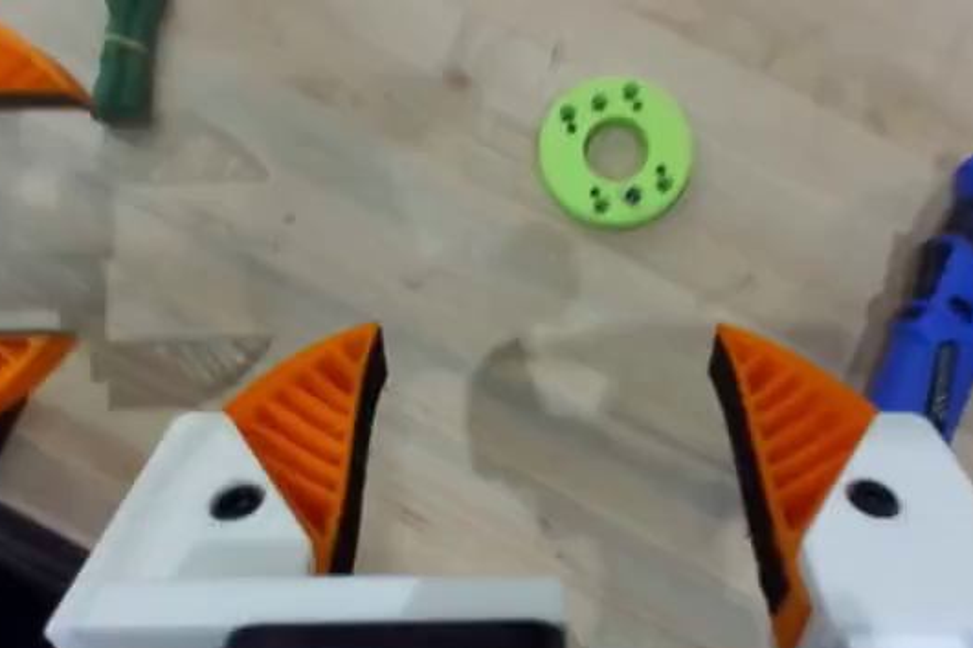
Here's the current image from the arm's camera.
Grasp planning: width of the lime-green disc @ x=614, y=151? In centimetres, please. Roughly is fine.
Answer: 9 cm
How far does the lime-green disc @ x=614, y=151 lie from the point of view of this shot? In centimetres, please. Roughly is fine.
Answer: 40 cm
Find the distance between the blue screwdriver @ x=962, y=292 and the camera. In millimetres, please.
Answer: 365 mm
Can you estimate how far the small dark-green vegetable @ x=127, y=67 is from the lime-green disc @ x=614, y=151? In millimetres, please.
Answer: 293 mm
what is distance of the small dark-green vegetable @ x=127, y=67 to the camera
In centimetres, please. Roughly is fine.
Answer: 40 cm
